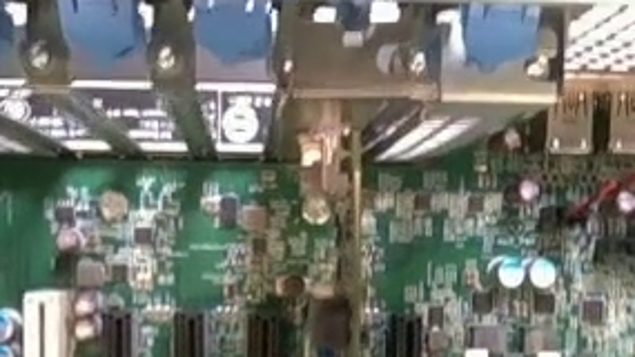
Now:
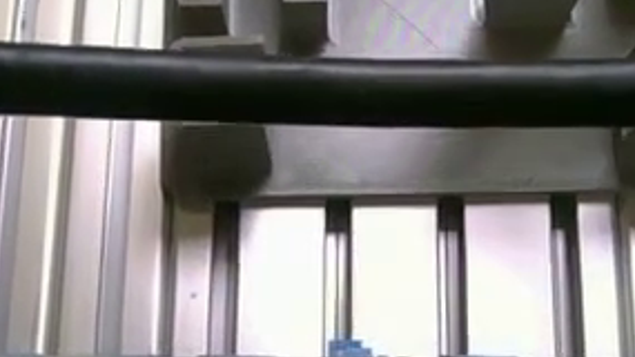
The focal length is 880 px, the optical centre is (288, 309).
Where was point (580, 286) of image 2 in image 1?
out of view
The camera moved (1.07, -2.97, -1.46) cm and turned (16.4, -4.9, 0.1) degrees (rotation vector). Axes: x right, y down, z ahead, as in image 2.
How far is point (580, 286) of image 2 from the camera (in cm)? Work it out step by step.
In image 1: out of view, so can't triangulate
Estimated depth ≈ 30.2 cm
